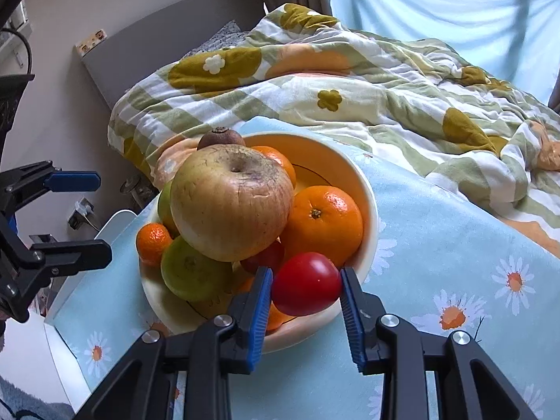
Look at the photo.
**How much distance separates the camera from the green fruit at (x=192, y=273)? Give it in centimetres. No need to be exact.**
14 cm

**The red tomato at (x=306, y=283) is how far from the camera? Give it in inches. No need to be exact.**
4 in

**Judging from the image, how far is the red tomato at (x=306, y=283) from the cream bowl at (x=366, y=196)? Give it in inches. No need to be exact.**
4 in

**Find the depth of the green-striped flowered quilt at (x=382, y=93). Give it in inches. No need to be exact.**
22 in

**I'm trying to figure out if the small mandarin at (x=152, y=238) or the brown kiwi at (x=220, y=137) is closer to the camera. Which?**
the small mandarin

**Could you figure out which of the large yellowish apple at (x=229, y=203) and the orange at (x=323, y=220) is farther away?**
the orange

